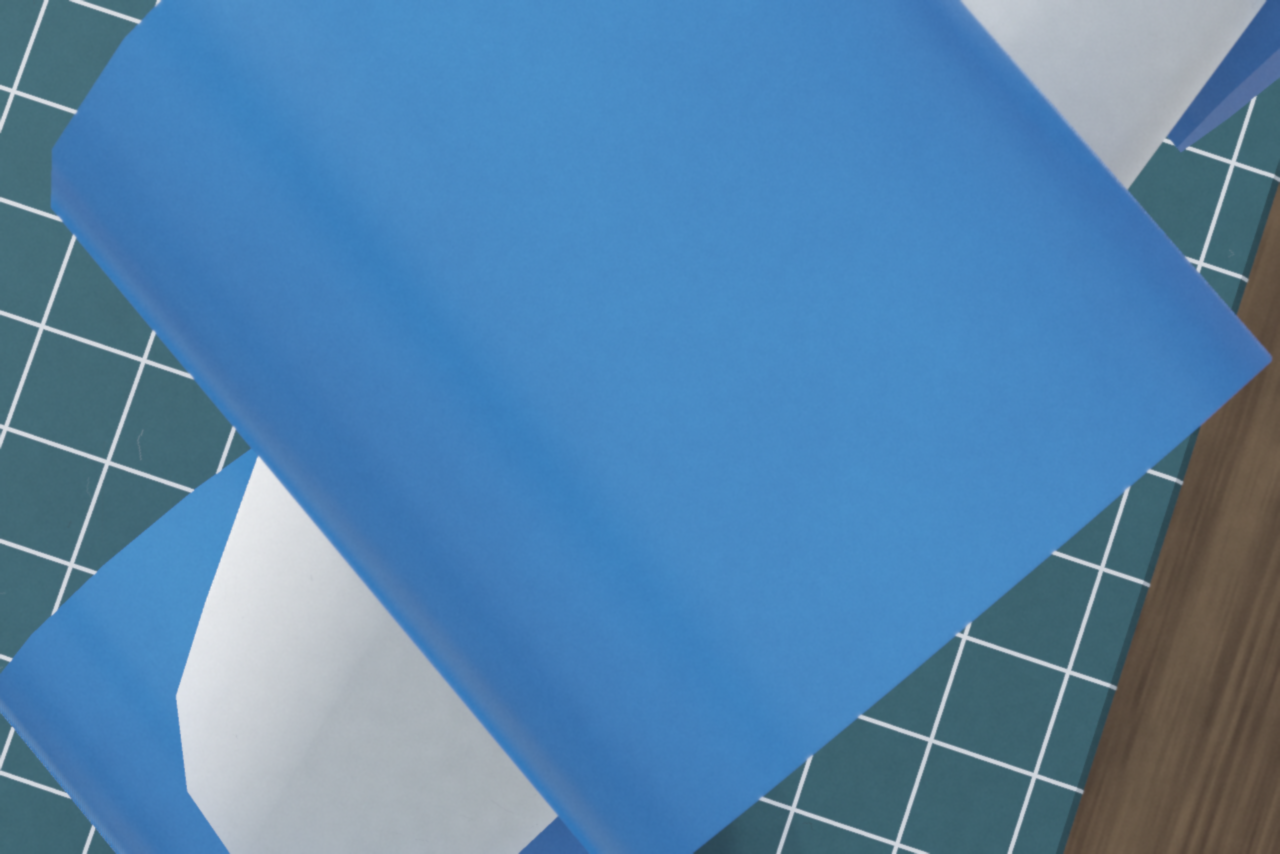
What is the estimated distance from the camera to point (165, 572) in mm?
638

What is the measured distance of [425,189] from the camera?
0.360 metres

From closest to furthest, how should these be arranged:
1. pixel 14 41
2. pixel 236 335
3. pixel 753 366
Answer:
pixel 753 366
pixel 236 335
pixel 14 41

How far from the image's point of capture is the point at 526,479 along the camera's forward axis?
363mm

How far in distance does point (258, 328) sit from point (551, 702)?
0.050 meters

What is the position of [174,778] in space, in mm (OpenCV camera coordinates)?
(-84, 64, 642)

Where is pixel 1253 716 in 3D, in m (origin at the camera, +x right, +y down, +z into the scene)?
(0.279, 0.132, 1.617)

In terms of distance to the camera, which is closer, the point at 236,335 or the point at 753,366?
the point at 753,366

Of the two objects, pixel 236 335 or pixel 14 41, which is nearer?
pixel 236 335

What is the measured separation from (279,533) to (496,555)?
0.367 ft

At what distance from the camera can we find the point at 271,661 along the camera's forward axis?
20.33 inches

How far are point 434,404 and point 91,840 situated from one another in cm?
51.6

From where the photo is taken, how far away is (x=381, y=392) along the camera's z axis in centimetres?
36.9

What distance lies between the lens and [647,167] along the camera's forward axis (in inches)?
14.09

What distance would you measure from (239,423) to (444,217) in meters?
0.050

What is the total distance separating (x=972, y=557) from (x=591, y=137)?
0.187ft

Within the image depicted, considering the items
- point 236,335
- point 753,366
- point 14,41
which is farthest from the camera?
point 14,41

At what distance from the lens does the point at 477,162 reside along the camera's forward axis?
35.8cm

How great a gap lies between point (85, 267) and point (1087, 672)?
0.265 meters

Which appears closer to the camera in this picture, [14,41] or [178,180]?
[178,180]

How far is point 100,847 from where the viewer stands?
2.815 feet

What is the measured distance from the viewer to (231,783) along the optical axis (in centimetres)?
60.0

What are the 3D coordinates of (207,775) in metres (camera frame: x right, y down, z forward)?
(-0.075, 0.060, 0.615)
